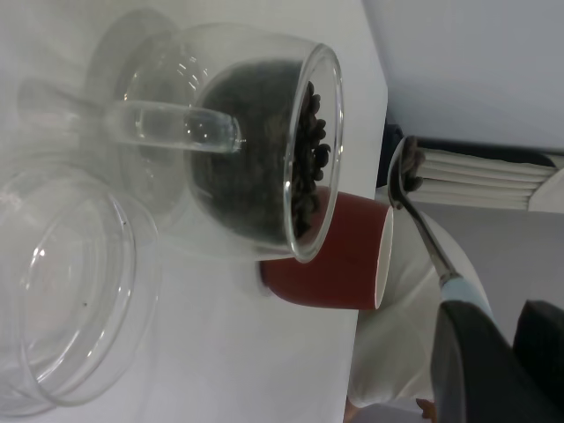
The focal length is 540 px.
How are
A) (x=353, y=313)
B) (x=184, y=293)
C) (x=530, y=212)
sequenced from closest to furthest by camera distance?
(x=184, y=293), (x=353, y=313), (x=530, y=212)

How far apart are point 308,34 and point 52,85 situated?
0.299 meters

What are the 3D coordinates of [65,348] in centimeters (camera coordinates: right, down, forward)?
(-8.5, 5.0, 20.8)

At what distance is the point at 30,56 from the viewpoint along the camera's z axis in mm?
172

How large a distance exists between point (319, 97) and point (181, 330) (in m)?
0.149

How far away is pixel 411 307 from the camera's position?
3.285ft

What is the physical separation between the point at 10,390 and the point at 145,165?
0.100m

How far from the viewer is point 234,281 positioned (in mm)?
361

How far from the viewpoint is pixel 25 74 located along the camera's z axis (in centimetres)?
17.1

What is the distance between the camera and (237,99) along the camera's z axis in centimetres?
19.9

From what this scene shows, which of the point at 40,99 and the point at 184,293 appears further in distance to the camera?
the point at 184,293

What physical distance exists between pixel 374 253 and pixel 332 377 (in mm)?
432

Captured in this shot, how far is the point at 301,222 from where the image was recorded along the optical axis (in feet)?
0.767

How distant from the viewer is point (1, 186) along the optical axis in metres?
0.168

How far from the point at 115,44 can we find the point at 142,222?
0.077 m

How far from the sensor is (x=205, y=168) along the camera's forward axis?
0.205 metres

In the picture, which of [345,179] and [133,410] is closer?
[133,410]

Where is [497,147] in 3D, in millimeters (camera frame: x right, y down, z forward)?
(487, -164, 1267)

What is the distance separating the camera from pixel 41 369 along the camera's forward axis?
0.647 ft

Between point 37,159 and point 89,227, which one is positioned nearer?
point 37,159

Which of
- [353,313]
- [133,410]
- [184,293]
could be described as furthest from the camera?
[353,313]

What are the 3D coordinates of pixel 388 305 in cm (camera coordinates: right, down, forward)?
(18.8, 16.5, 101.6)

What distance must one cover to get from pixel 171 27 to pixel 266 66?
69 millimetres
